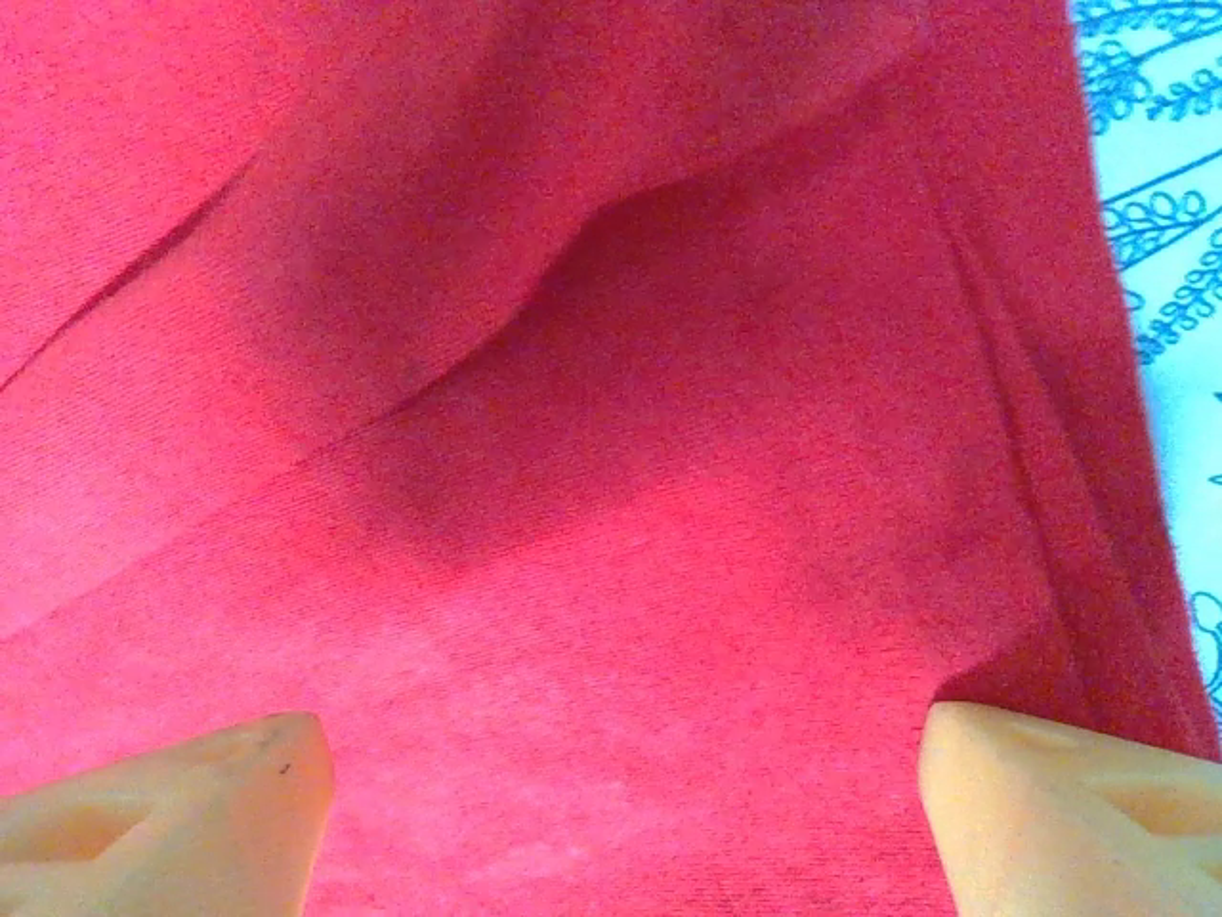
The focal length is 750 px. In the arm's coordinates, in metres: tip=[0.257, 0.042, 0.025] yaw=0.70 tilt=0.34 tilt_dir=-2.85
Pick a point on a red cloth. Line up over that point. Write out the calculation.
Red cloth: at (669, 575)
Where the gripper would land: (649, 692)
Error right in the image ≈ 0.003 m
Error up in the image ≈ 0.017 m
Image right, in the arm's axes = (cos(yaw), sin(yaw)) = (cos(0.70), sin(0.70)) = (0.765, 0.644)
Image up, in the arm's axes = (-sin(yaw), cos(yaw)) = (-0.644, 0.765)
Move = error right × image right + error up × image up = 0.003 × (0.765, 0.644) + 0.017 × (-0.644, 0.765) = (-0.009, 0.015) m
Goal = tip + move = (0.257, 0.042) + (-0.009, 0.015) = (0.248, 0.057) m
Length of the move = √((-0.009)² + 0.015²) = 0.017 m
Already lined up (within 0.02 m)? 0.017 < 0.02, so yes
